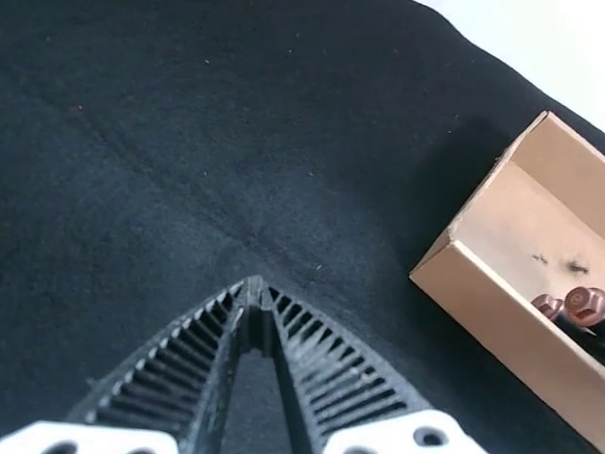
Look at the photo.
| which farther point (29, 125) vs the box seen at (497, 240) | box seen at (497, 240) |
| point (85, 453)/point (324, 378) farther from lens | point (324, 378) |
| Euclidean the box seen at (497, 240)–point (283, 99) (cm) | 15.1 |
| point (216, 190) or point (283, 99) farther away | point (283, 99) |
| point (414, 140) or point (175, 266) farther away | point (414, 140) |
